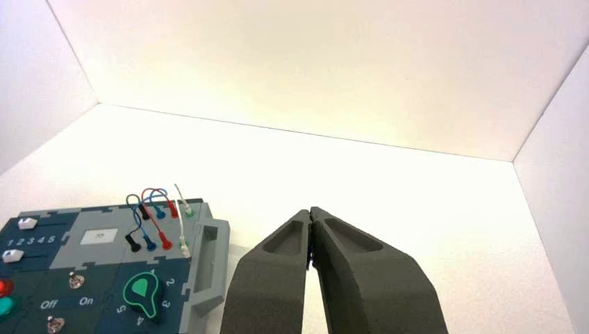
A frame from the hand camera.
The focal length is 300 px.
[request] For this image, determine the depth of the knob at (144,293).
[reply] 35.5 centimetres
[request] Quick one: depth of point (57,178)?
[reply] 64.7 centimetres
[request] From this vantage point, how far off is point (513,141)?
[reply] 59.4 centimetres
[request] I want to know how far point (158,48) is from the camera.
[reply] 69.8 centimetres
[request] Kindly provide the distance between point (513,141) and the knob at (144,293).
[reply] 70.2 centimetres
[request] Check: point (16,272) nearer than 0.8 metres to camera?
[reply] Yes
